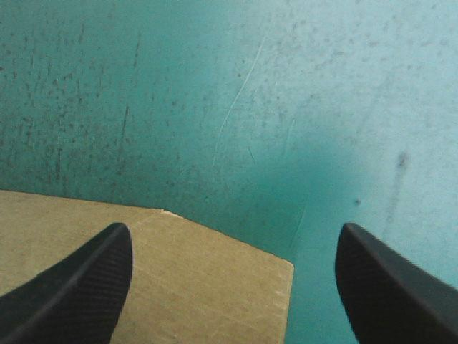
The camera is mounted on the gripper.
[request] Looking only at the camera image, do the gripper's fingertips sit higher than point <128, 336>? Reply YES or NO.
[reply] YES.
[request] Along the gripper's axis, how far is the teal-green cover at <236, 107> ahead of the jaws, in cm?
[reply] Around 13.8 centimetres to go.
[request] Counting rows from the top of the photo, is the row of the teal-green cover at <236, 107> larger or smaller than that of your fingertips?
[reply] The row number is smaller for the teal-green cover at <236, 107>.
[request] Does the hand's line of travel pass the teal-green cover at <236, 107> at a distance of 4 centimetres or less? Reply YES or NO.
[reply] YES.
